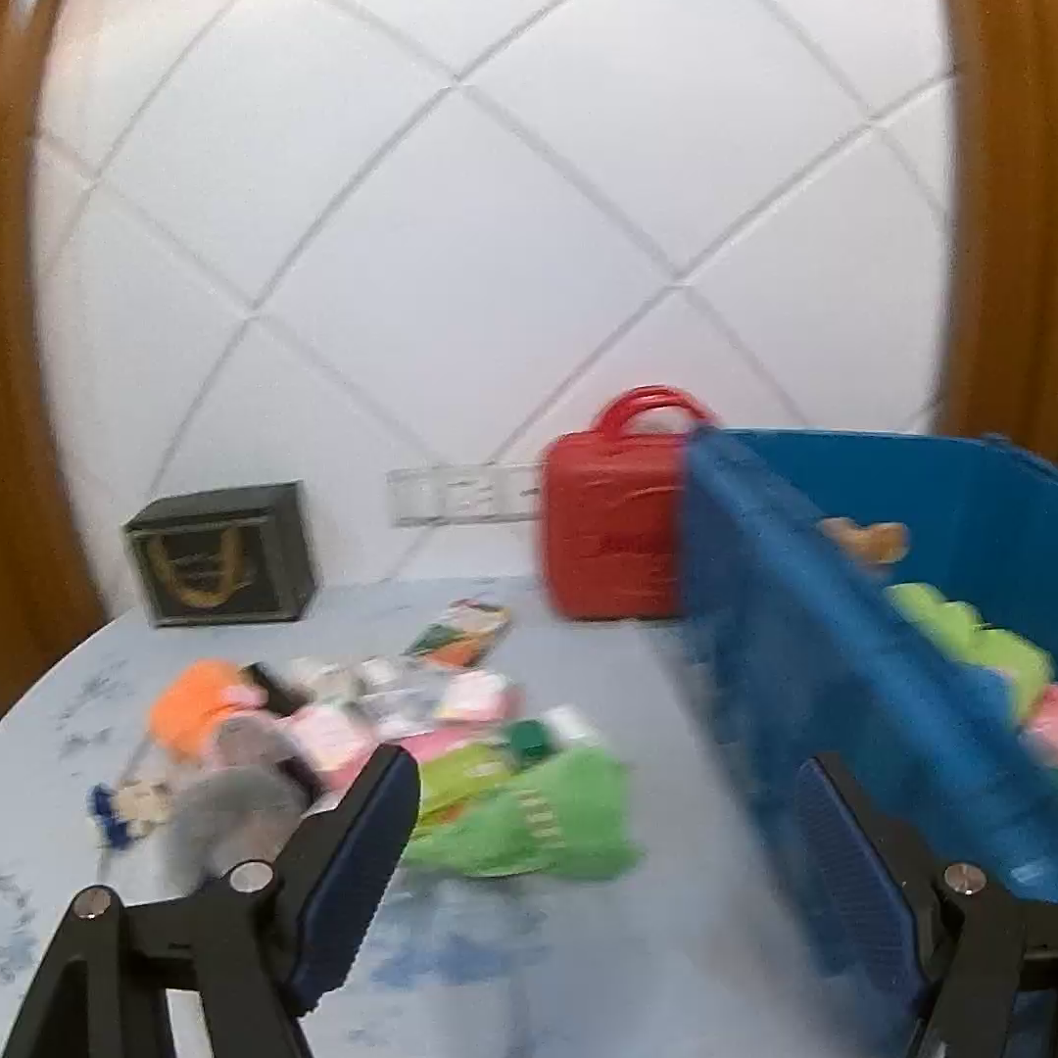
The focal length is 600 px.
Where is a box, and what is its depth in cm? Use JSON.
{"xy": [223, 556], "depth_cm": 71.6}
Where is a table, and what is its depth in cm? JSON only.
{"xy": [556, 992], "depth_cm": 37.2}
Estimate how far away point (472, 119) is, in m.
0.58
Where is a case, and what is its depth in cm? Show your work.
Position in the image: (610, 532)
Edges: (592, 622), (637, 387)
Apparent size = sqrt((637 - 592)^2 + (622 - 387)^2) = 239 px
Actual size ≈ 30.6 cm
Distance from the camera = focal length * actual size / apparent size = 600 * 30.6 / 239 = 76.8 cm
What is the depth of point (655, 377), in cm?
79.4
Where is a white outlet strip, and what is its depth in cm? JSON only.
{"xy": [458, 498], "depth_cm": 84.2}
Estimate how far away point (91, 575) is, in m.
0.80
